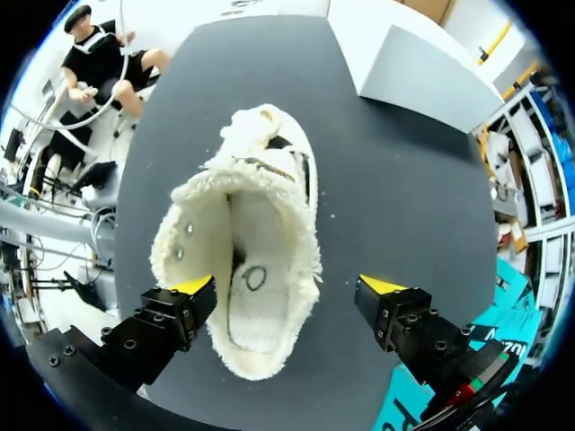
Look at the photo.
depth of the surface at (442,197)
approximately 211 millimetres
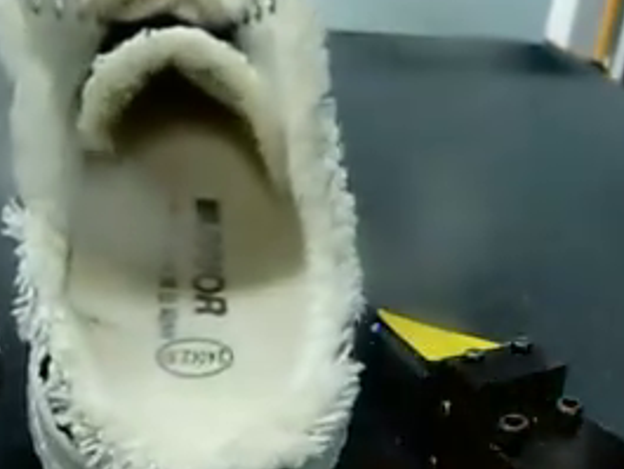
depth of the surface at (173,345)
approximately 108 millimetres
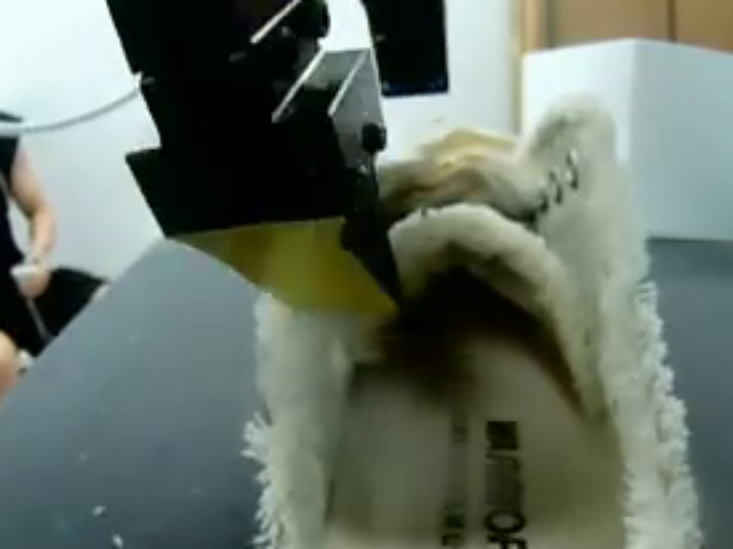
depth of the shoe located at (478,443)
approximately 124 millimetres
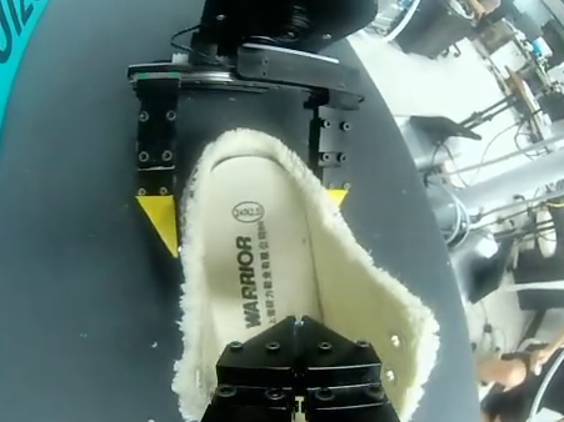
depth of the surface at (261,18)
approximately 103 millimetres
